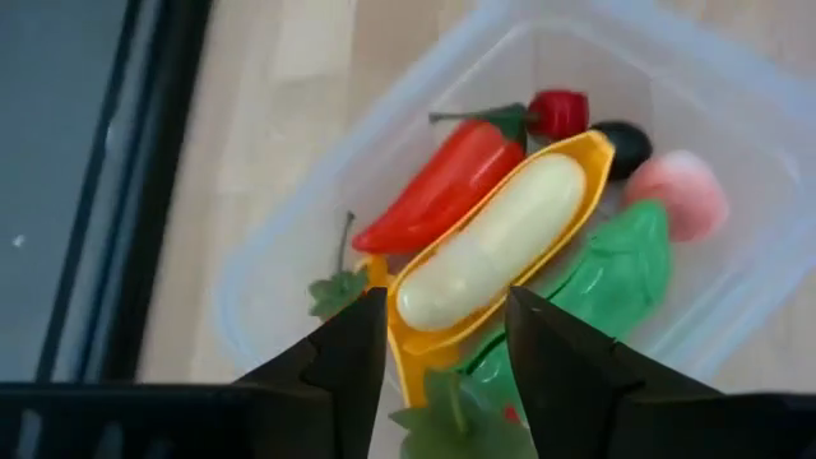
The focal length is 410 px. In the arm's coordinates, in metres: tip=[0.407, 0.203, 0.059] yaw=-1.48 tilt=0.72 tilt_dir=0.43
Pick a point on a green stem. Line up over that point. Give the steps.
Green stem: pixel (349, 216)
Going straight down, the gripper lands at: (466, 317)
Gap right in the image: about -0.057 m
Gap up in the image: about 0.051 m
Image right, in the arm's axes = (cos(yaw), sin(yaw)) = (cos(-1.48), sin(-1.48)) = (0.091, -0.996)
Image up, in the arm's axes = (-sin(yaw), cos(yaw)) = (0.996, 0.091)
Move = gap right * image right + gap up * image up = -0.057 * (0.091, -0.996) + 0.051 * (0.996, 0.091) = (0.046, 0.061) m
New position = tip + move = (0.407, 0.203) + (0.046, 0.061) = (0.453, 0.264) m
Length of the move = sqrt(0.046^2 + 0.061^2) = 0.076 m
Lined up before moving (within 0.02 m)? 0.076 >= 0.02, so no
